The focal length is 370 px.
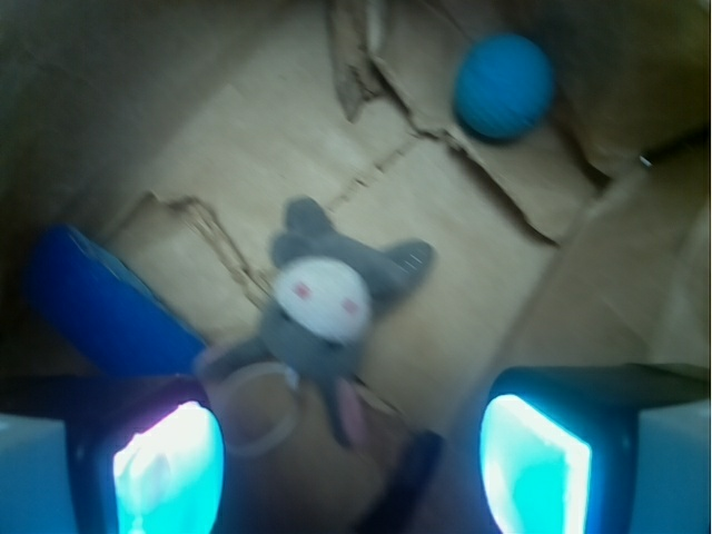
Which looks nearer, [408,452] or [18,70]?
[18,70]

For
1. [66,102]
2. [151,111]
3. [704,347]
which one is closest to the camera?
[704,347]

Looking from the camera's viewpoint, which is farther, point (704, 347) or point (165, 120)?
point (165, 120)

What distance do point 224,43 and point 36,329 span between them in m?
0.144

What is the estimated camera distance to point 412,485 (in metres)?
0.142

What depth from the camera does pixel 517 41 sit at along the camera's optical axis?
0.140 meters

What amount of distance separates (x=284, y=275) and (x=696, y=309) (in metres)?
0.119

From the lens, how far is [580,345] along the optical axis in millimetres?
118

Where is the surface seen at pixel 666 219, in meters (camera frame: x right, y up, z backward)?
(0.113, 0.018, -0.116)

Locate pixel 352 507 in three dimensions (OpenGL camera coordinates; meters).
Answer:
(0.005, -0.094, -0.143)

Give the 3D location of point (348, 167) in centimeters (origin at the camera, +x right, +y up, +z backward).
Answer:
(0.5, 4.7, -16.5)

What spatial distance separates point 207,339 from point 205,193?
0.063m

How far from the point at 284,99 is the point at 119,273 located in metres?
0.102

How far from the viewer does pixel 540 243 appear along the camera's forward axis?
0.551 feet

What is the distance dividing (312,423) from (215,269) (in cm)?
7.4

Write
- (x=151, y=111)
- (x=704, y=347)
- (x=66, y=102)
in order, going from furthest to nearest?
1. (x=151, y=111)
2. (x=66, y=102)
3. (x=704, y=347)

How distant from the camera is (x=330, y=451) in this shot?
5.68 inches

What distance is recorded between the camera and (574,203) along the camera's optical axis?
16.4 cm

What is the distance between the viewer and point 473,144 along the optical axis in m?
0.163

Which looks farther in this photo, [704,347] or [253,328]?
[253,328]

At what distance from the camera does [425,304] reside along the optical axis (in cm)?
16.3

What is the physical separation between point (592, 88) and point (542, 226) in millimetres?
57

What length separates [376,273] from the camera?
123mm
